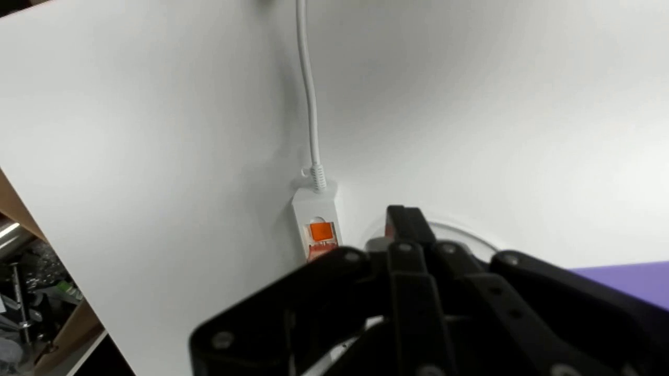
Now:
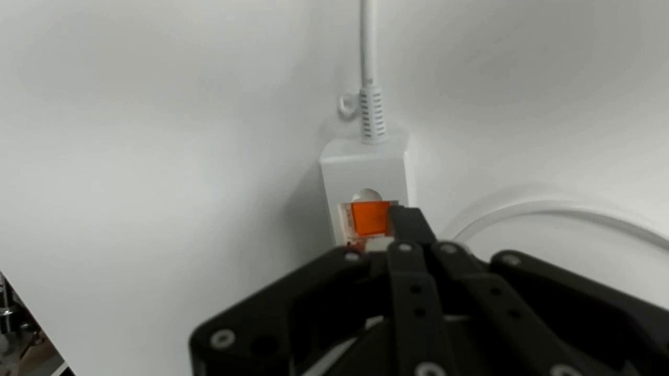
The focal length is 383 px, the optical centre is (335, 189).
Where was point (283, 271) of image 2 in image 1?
[271, 266]
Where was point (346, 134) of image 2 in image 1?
[306, 184]
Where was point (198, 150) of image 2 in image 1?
[218, 197]
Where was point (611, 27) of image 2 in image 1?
[431, 134]
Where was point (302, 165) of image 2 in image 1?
[281, 203]
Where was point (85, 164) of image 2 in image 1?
[144, 207]
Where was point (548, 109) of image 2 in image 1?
[408, 171]
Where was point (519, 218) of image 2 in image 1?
hidden
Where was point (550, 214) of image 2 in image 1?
hidden
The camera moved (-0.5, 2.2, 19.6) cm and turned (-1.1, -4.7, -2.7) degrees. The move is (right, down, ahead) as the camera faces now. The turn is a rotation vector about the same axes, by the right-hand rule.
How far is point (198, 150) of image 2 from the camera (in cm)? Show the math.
Match in image 1: (218, 197)
Lens distortion: small
With the camera's turn undone = (218, 197) rotated by (1.1, 4.7, 2.7) degrees = (252, 185)
Disparity in x = 252 - 198 = 54 px
Pixels from centre = 252 - 335 = -83 px
Depth = (focal length × move right - pixels from centre × move ahead) / disparity = (383 × (-0.5) - (-83) × 19.6) / 54 = (-191.5 - (-1626.8)) / 54 = 1435.3 / 54 = 26.6 cm
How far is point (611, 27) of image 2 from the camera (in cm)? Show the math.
Match in image 1: (431, 134)
Lens distortion: small
With the camera's turn undone = (431, 134) rotated by (1.1, 4.7, 2.7) degrees = (468, 130)
Disparity in x = 468 - 611 = -143 px
Pixels from centre = 468 - 335 = 133 px
Depth = (focal length × move right - pixels from centre × move ahead) / disparity = (383 × (-0.5) - 133 × 19.6) / (-143) = (-191.5 - 2606.8) / (-143) = -2798.3 / (-143) = 19.6 cm
